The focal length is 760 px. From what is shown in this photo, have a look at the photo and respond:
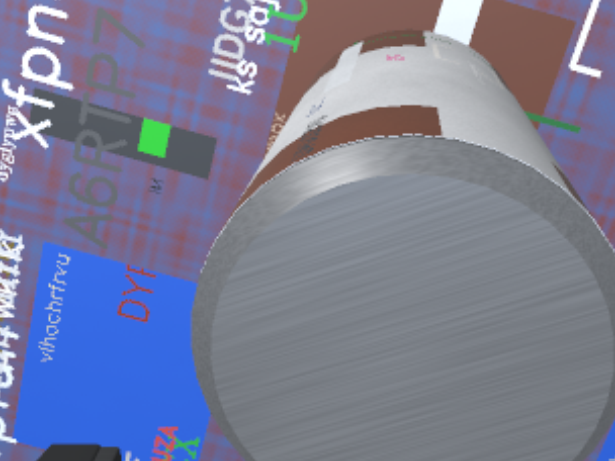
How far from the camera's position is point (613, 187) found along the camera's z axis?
221 millimetres

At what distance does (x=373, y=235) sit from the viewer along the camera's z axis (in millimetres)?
104

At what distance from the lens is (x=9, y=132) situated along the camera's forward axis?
0.24 metres

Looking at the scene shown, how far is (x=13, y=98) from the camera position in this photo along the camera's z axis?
233 millimetres

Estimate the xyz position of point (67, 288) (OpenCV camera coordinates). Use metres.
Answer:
(-0.077, 0.018, 0.256)

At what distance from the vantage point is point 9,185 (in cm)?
24.4

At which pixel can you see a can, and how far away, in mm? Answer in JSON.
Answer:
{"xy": [411, 298], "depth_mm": 107}

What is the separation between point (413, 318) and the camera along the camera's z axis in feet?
0.35

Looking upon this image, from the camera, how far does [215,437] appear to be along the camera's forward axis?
0.890ft

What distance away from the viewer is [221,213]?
9.42 inches
